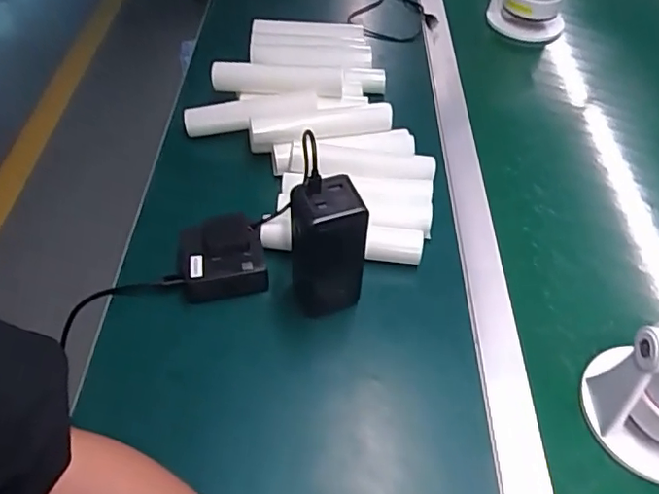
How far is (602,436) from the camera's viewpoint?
473 millimetres

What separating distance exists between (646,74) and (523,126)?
523mm

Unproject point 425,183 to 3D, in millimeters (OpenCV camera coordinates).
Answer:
(105, -70, 622)

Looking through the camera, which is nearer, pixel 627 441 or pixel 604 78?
pixel 627 441

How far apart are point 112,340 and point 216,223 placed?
0.148 meters

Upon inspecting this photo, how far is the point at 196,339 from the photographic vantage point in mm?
541

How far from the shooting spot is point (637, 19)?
3.333ft

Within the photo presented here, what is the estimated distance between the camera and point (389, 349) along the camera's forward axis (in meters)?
0.527

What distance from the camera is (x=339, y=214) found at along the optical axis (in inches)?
17.68

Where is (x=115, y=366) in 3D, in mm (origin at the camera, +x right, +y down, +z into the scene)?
(-201, 112, 533)

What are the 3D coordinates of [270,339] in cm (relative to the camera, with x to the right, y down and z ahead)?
(-5.6, 8.8, 54.0)

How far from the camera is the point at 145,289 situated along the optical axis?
55.0cm

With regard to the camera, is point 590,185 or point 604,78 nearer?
point 590,185

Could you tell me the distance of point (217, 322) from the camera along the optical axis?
546 millimetres

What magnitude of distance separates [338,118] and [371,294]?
0.712 ft

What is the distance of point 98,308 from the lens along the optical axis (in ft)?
1.796

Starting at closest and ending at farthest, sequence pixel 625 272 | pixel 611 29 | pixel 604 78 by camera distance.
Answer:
pixel 625 272 < pixel 611 29 < pixel 604 78

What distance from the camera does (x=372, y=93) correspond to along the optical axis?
764 millimetres

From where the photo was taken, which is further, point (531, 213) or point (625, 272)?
point (531, 213)

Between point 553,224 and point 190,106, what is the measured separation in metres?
0.455

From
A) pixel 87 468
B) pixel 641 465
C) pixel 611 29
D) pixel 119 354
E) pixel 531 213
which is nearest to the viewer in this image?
pixel 87 468

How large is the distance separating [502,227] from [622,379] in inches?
9.37

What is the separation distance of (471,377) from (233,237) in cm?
25.4
